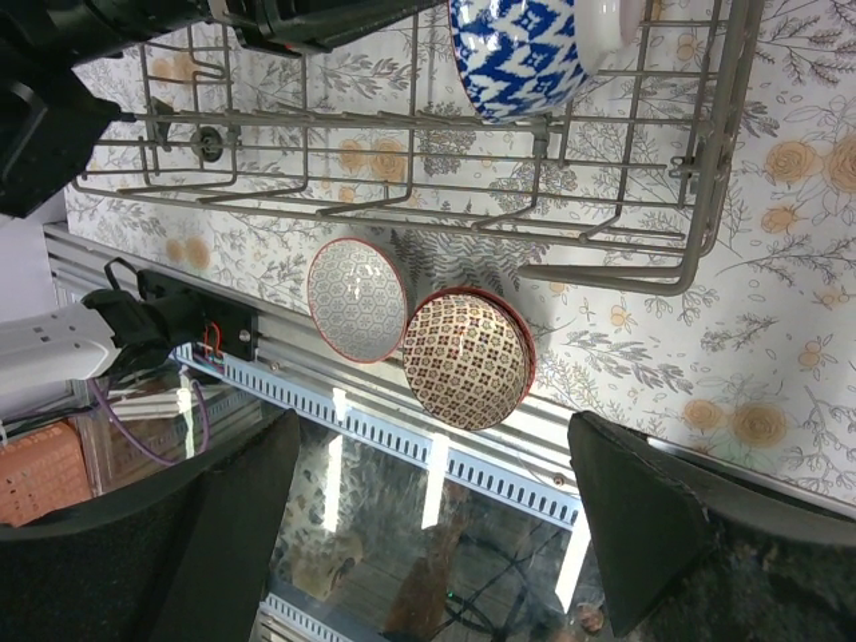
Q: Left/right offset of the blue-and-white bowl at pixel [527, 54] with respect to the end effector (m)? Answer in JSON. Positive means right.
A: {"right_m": 0.039}
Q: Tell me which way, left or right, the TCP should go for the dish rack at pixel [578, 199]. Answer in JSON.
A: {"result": "right"}
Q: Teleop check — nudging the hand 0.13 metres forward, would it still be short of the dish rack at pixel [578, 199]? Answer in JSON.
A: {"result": true}
